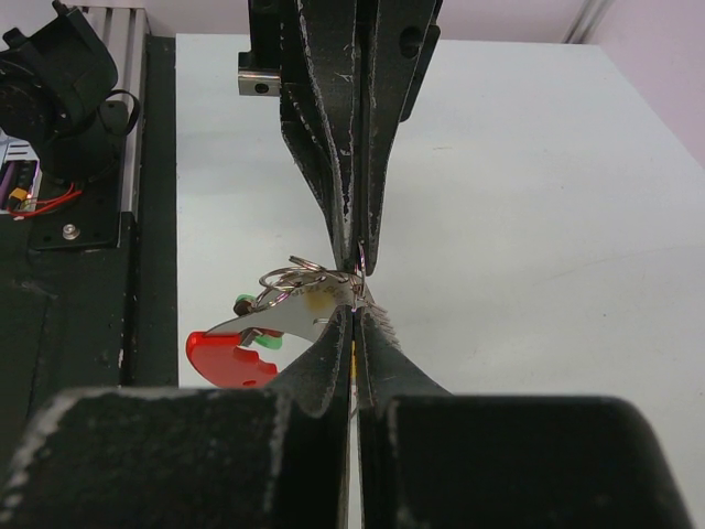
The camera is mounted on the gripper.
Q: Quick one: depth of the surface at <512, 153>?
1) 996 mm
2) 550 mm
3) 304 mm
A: 2
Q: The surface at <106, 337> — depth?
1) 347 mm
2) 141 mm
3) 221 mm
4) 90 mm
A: 1
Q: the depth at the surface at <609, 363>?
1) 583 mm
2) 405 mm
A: 2
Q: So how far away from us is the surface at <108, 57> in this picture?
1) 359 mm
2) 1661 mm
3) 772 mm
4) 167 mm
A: 1
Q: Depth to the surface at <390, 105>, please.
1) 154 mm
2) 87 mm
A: 1
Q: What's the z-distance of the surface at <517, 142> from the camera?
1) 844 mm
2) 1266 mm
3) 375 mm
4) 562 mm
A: 4
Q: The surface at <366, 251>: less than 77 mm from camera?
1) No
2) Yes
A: 1
